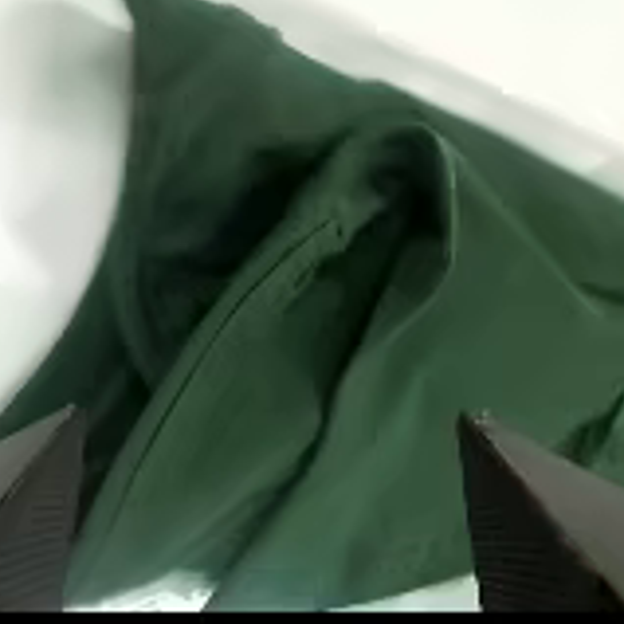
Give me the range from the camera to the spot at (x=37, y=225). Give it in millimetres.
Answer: 241 millimetres
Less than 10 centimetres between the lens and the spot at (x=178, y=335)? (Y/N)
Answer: N
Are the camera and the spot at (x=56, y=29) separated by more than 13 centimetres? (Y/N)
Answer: Y
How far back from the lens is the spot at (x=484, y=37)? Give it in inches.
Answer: 12.7 inches
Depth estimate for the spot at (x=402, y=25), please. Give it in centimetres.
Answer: 29.7 centimetres
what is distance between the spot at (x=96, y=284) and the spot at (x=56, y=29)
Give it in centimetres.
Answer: 6.8 centimetres
